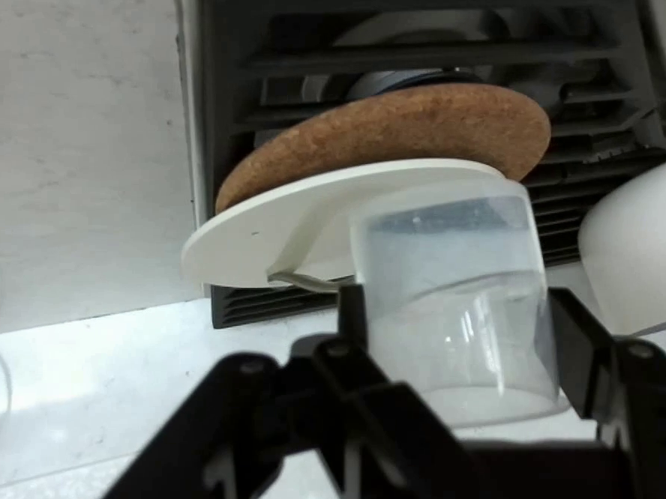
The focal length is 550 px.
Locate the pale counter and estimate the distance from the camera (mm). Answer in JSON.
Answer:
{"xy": [69, 212], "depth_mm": 374}

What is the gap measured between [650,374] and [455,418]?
0.05 metres

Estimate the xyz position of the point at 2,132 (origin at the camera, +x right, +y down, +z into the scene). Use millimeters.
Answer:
(-163, -57, 278)

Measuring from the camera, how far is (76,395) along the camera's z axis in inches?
23.38

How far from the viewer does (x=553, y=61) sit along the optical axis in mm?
228

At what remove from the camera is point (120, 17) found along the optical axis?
0.23 metres

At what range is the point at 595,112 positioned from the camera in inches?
11.87

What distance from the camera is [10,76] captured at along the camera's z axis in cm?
24.3

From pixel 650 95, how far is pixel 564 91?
0.06 meters

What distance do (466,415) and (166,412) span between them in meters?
0.53

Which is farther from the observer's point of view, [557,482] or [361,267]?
[361,267]

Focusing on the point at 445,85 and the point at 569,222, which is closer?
the point at 445,85

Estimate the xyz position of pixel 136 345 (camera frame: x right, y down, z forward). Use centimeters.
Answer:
(-21.9, 10.8, 62.3)

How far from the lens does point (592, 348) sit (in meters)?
0.13

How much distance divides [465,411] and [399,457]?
0.214 ft

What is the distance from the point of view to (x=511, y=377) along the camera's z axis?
14.4cm

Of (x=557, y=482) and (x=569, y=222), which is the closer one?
(x=557, y=482)

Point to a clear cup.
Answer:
[456,309]

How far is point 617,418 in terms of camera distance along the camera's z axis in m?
0.10
